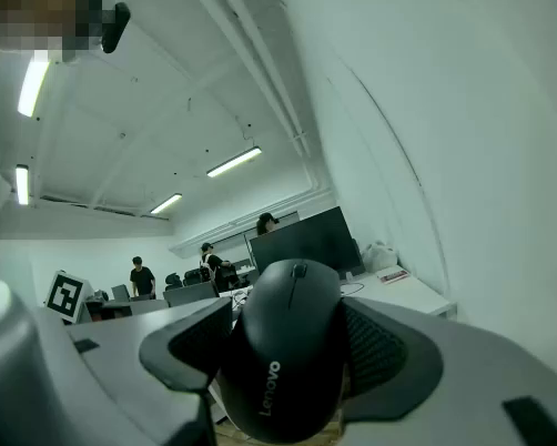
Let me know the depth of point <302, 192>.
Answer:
358.6cm
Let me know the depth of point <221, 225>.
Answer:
418.7cm
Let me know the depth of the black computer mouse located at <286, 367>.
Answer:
7.4cm
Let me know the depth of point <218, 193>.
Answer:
431.1cm
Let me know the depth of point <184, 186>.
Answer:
406.9cm
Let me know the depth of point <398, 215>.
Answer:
71.2cm
